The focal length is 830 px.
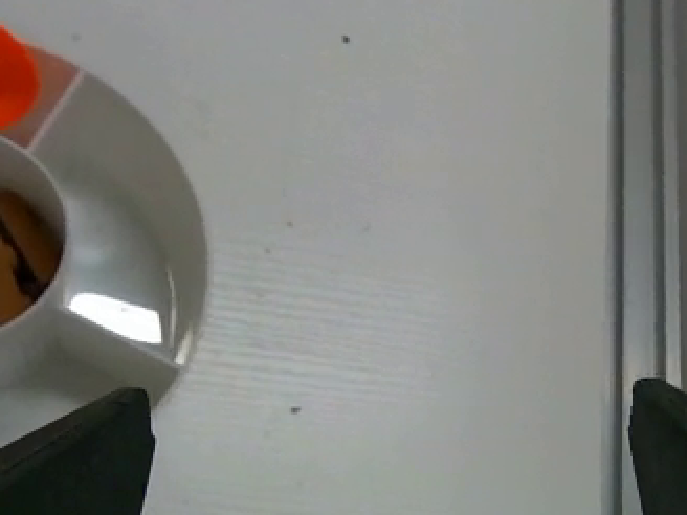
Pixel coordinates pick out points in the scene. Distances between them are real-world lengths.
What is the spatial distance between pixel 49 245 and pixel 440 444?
203 millimetres

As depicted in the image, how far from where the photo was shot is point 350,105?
0.420 m

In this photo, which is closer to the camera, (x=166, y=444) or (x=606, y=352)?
(x=166, y=444)

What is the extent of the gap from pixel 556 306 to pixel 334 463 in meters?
0.147

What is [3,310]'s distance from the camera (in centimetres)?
25.4

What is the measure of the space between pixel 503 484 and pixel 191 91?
23.7 cm

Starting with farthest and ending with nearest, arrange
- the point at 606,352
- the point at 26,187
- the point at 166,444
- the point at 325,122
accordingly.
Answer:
the point at 606,352 → the point at 325,122 → the point at 166,444 → the point at 26,187

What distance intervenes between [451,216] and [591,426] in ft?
0.427

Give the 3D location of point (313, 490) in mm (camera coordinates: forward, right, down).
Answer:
(360, -13, 102)

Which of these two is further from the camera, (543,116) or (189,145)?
(543,116)

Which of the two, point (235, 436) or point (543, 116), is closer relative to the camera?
point (235, 436)

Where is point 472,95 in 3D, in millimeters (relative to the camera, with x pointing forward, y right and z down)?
(447, 70, -87)

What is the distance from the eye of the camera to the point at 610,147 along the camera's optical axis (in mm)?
481

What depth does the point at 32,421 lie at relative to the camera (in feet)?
1.055

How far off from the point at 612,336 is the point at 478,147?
0.128m

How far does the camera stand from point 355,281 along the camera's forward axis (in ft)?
1.293

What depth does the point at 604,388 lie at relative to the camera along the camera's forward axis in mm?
435

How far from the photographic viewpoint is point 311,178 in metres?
0.401

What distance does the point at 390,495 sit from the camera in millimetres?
371

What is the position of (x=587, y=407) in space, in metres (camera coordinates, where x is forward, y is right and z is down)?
(0.417, 0.127, 0.078)

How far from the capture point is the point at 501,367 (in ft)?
1.335

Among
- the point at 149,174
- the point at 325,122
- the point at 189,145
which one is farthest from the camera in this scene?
the point at 325,122

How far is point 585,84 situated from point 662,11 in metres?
0.115
